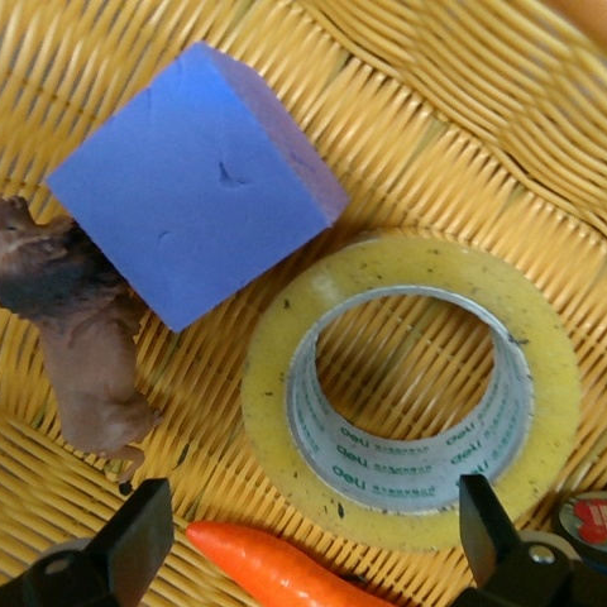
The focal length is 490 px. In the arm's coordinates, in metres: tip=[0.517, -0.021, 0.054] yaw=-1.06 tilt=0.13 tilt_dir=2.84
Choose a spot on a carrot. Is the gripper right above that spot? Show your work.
Carrot: pixel (275, 572)
Going straight down, the gripper lands at: (321, 467)
Error right in the image ≈ -0.025 m
Error up in the image ≈ -0.065 m
Image right, in the arm's axes = (cos(yaw), sin(yaw)) = (cos(-1.06), sin(-1.06)) = (0.489, -0.872)
Image up, in the arm's axes = (-sin(yaw), cos(yaw)) = (0.872, 0.489)
Move = error right × image right + error up × image up = -0.025 × (0.489, -0.872) + (-0.065) × (0.872, 0.489) = (-0.069, -0.010) m
New position = tip + move = (0.517, -0.021) + (-0.069, -0.010) = (0.448, -0.031) m
Length of the move = √((-0.069)² + (-0.010)²) = 0.070 m
Lined up (within 0.02 m)? 0.070 ≥ 0.02, so no
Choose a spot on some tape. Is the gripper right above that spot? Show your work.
Tape: pixel (376, 490)
Going straight down, the gripper lands at: (321, 467)
Error right in the image ≈ 0.020 m
Error up in the image ≈ -0.012 m
Image right, in the arm's axes = (cos(yaw), sin(yaw)) = (cos(-1.06), sin(-1.06)) = (0.489, -0.872)
Image up, in the arm's axes = (-sin(yaw), cos(yaw)) = (0.872, 0.489)
Move = error right × image right + error up × image up = 0.020 × (0.489, -0.872) + (-0.012) × (0.872, 0.489) = (-0.001, -0.023) m
New position = tip + move = (0.517, -0.021) + (-0.001, -0.023) = (0.516, -0.044) m
Length of the move = √((-0.001)² + (-0.023)²) = 0.023 m
Lined up (within 0.02 m)? 0.023 ≥ 0.02, so no
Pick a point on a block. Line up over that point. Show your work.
Block: pixel (201, 183)
Going straight down, the gripper lands at: (321, 467)
Error right in the image ≈ -0.028 m
Error up in the image ≈ 0.097 m
Image right, in the arm's axes = (cos(yaw), sin(yaw)) = (cos(-1.06), sin(-1.06)) = (0.489, -0.872)
Image up, in the arm's axes = (-sin(yaw), cos(yaw)) = (0.872, 0.489)
Move = error right × image right + error up × image up = -0.028 × (0.489, -0.872) + 0.097 × (0.872, 0.489) = (0.071, 0.072) m
New position = tip + move = (0.517, -0.021) + (0.071, 0.072) = (0.588, 0.051) m
Length of the move = √(0.071² + 0.072²) = 0.101 m
Already lined up (within 0.02 m)? 0.101 ≥ 0.02, so no
